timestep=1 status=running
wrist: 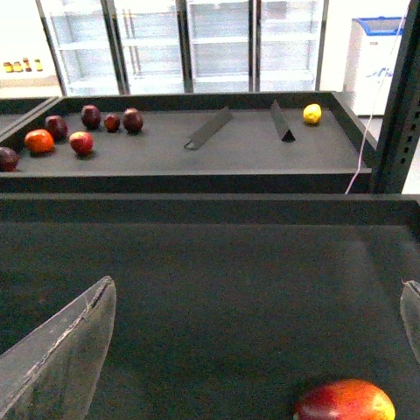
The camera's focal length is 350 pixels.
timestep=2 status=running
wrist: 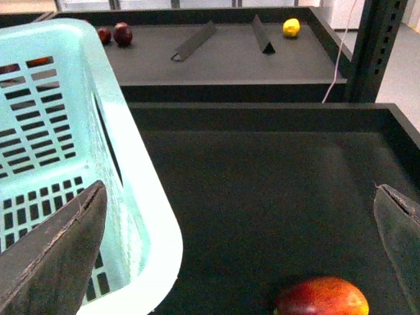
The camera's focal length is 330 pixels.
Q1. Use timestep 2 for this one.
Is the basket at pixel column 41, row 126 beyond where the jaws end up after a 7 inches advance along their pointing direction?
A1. yes

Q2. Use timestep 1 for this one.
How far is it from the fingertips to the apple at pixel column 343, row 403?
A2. ~15.5 inches

